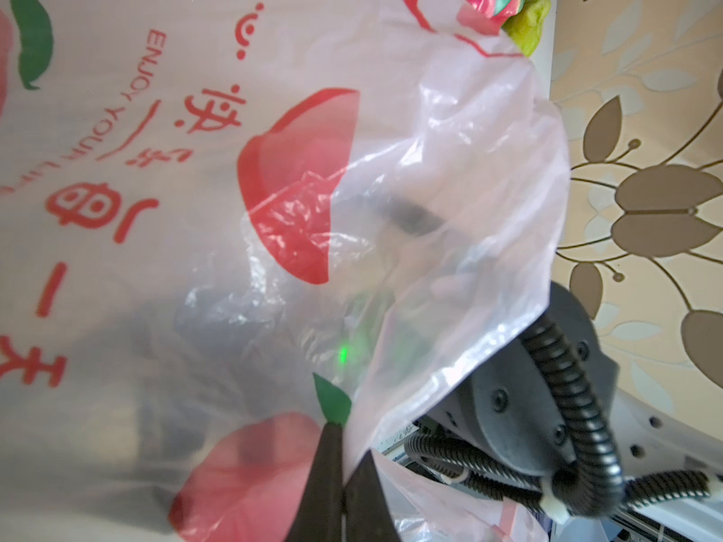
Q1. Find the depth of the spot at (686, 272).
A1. About 22.1 inches.

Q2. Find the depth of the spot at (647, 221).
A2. About 23.4 inches.

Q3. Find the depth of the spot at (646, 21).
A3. About 23.5 inches.

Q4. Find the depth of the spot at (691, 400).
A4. About 22.3 inches.

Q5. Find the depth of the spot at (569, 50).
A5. About 26.9 inches.

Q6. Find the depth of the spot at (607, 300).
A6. About 25.3 inches.

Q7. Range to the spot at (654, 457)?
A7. About 6.3 inches.

